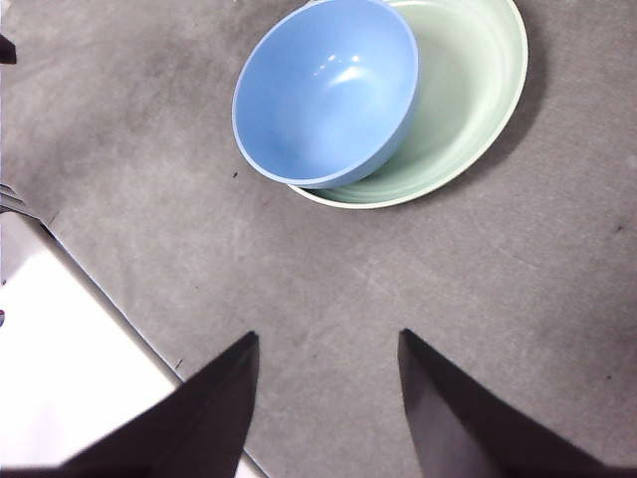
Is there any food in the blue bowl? No, the blue bowl is empty.
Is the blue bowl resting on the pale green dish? Yes, the blue bowl is resting on the pale green dish.
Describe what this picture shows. A blue bowl sits tilted on a pale green dish on a grey surface, with two dark gripper fingers at the bottom and a white object at the lower left.
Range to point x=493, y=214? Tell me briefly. About 0.288 m.
